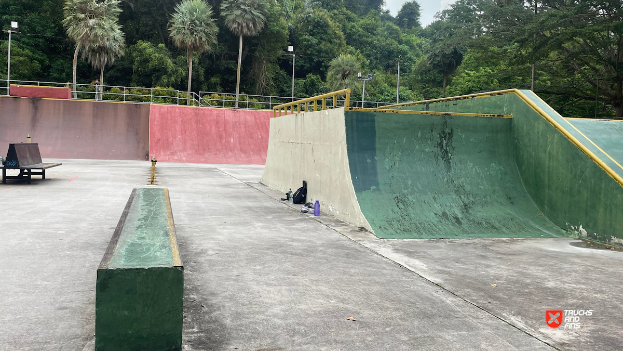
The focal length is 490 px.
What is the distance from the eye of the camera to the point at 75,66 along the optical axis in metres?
34.4

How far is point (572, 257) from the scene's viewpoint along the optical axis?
6.39 meters

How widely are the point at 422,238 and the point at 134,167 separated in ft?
55.2

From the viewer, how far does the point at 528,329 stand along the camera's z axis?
3781mm

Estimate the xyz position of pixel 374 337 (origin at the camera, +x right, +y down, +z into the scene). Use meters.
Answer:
(0.46, 1.17, 3.57)

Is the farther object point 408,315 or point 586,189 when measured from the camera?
point 586,189

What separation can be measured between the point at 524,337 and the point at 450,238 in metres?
3.87

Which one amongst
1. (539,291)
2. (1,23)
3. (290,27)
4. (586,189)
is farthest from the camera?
(290,27)

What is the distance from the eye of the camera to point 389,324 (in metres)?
3.83

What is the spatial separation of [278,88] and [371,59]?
2284 cm

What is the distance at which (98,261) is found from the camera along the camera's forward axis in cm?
550

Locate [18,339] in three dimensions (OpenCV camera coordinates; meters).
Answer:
(-1.98, 1.10, 3.31)

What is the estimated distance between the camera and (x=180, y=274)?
312 centimetres

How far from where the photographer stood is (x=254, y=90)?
5216 cm

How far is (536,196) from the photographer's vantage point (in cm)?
888

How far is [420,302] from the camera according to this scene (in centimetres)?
434

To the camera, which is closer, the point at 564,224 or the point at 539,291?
the point at 539,291

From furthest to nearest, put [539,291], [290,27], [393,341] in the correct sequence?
1. [290,27]
2. [539,291]
3. [393,341]

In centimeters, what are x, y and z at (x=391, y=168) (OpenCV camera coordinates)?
(144, -12, 890)

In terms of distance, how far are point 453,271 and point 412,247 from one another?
130cm

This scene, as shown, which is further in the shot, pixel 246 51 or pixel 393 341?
pixel 246 51

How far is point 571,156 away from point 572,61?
2225cm

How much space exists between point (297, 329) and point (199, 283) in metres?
1.47
